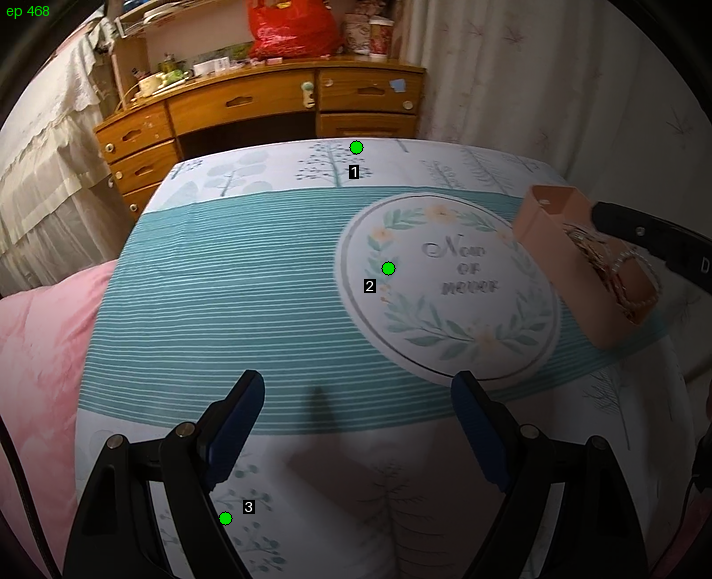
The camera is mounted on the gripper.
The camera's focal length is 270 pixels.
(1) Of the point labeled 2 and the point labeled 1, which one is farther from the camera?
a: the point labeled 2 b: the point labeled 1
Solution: b
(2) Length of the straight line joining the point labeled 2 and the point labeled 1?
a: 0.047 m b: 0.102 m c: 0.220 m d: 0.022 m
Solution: c
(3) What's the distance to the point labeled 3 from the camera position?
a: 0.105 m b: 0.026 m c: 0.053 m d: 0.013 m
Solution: a
